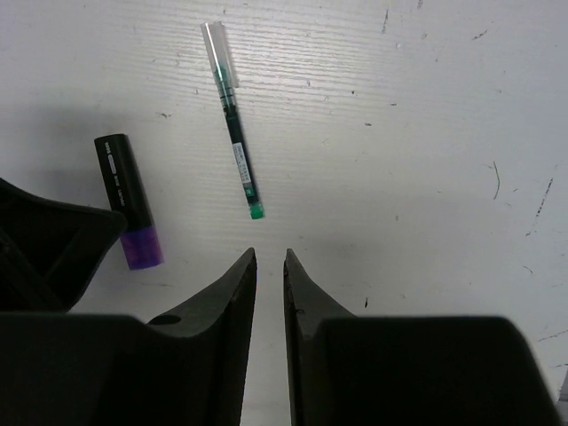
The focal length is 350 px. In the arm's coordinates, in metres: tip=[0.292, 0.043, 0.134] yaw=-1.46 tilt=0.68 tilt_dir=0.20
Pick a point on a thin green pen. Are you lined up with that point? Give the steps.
Thin green pen: pixel (236, 133)
Spot straight below the gripper: (288, 206)
Offset right in the image ≈ -0.037 m
Offset up in the image ≈ 0.054 m
Image right, in the arm's axes = (cos(yaw), sin(yaw)) = (cos(-1.46), sin(-1.46)) = (0.111, -0.994)
Image up, in the arm's axes = (-sin(yaw), cos(yaw)) = (0.994, 0.111)
Move = offset right · image right + offset up · image up = -0.037 · (0.111, -0.994) + 0.054 · (0.994, 0.111) = (0.050, 0.043) m
New position = tip + move = (0.292, 0.043) + (0.050, 0.043) = (0.342, 0.086) m
Length of the move = √(0.050² + 0.043²) = 0.066 m
Lined up (within 0.02 m)? 0.066 ≥ 0.02, so no
